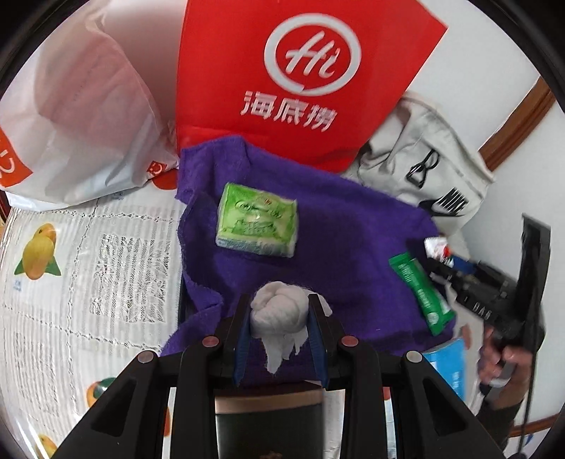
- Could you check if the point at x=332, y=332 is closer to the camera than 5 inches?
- Yep
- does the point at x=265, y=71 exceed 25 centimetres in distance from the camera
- Nope
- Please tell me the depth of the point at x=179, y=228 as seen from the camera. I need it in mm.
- 147 millimetres
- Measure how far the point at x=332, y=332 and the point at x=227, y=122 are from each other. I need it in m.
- 0.207 metres
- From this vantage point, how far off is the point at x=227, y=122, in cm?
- 19.0 centimetres
